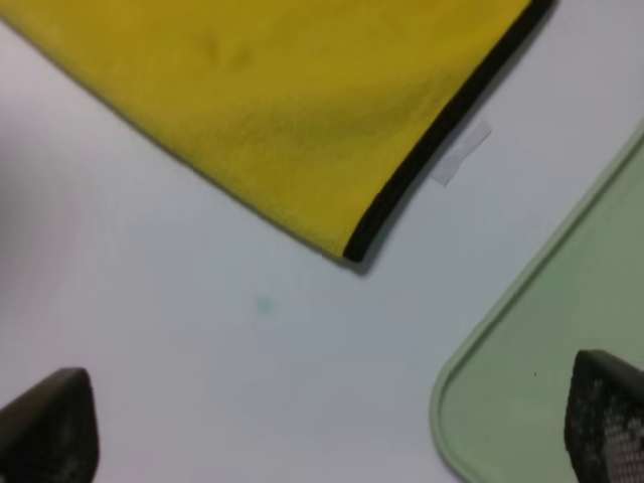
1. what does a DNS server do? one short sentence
It translates domain names into IP addresses.
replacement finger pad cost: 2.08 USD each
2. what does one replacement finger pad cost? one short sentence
One replacement finger pad costs 2.08 USD.
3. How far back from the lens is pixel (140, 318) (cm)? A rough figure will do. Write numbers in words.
Twenty-nine centimetres
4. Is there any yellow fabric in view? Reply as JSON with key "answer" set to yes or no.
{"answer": "yes"}
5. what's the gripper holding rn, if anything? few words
Nothing, it's empty
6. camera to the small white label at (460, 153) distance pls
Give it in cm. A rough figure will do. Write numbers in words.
Thirty-one centimetres
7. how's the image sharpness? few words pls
A bit soft and blurry
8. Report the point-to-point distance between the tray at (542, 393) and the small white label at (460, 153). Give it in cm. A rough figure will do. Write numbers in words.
Thirteen centimetres
